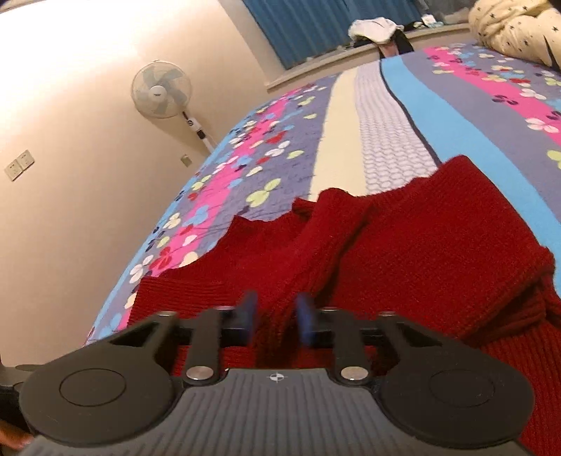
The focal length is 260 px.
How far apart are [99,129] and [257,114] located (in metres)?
1.020

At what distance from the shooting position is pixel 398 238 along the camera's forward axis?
18.2 centimetres

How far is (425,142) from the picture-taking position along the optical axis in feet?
1.126

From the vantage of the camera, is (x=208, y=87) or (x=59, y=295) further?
(x=208, y=87)

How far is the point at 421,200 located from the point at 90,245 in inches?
57.21

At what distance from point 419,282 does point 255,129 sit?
86.2 centimetres

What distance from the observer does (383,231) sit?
0.643 feet

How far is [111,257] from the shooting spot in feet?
4.054

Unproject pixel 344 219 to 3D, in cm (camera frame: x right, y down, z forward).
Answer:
(5.5, -1.4, 21.2)

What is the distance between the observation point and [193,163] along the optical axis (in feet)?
6.422

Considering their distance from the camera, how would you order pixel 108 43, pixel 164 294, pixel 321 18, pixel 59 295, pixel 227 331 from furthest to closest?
pixel 321 18 → pixel 108 43 → pixel 59 295 → pixel 164 294 → pixel 227 331

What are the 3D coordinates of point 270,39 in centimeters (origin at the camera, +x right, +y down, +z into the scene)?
(-6.7, -176.1, 187.9)

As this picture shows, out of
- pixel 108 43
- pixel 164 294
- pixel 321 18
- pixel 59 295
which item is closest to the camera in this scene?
pixel 164 294

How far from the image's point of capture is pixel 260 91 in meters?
1.684

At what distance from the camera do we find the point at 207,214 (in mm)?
526

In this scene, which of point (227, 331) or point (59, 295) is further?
point (59, 295)

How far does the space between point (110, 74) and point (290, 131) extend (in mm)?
1604

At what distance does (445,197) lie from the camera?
196mm

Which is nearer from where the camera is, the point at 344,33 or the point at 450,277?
the point at 450,277

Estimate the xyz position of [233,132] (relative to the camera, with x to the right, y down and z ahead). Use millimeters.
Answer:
(-186, -430, 1032)

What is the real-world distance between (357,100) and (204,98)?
58.48 inches

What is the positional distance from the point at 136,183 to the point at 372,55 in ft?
5.697

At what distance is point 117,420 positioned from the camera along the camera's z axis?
36 millimetres
